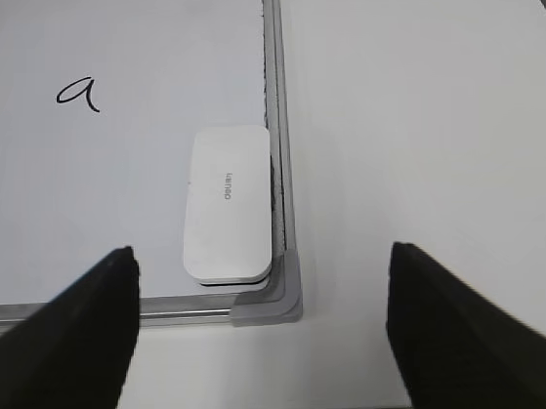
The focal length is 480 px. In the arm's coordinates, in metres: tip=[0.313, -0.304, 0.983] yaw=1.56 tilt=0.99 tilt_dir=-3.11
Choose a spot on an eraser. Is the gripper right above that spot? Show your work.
Eraser: pixel (229, 200)
Where the gripper would land: (278, 399)
Offset right in the image ~ -0.031 m
Offset up in the image ~ 0.131 m
Image right, in the arm's axes = (cos(yaw), sin(yaw)) = (cos(1.56), sin(1.56)) = (0.011, 1.000)
Image up, in the arm's axes = (-sin(yaw), cos(yaw)) = (-1.000, 0.011)
Move = offset right * image right + offset up * image up = -0.031 * (0.011, 1.000) + 0.131 * (-1.000, 0.011) = (-0.131, -0.030) m
Goal = tip + move = (0.313, -0.304) + (-0.131, -0.030) = (0.182, -0.334) m
Distance to move = sqrt((-0.131)**2 + (-0.030)**2) = 0.134 m
Lined up (within 0.02 m)? 0.134 >= 0.02, so no
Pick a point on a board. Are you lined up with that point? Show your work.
Board: pixel (147, 176)
Where the gripper would land: (278, 399)
Offset right in the image ~ -0.103 m
Offset up in the image ~ 0.172 m
Image right, in the arm's axes = (cos(yaw), sin(yaw)) = (cos(1.56), sin(1.56)) = (0.011, 1.000)
Image up, in the arm's axes = (-sin(yaw), cos(yaw)) = (-1.000, 0.011)
Move = offset right * image right + offset up * image up = -0.103 * (0.011, 1.000) + 0.172 * (-1.000, 0.011) = (-0.173, -0.101) m
Goal = tip + move = (0.313, -0.304) + (-0.173, -0.101) = (0.140, -0.405) m
Distance to move = sqrt((-0.173)**2 + (-0.101)**2) = 0.200 m
Lined up (within 0.02 m)? 0.200 >= 0.02, so no
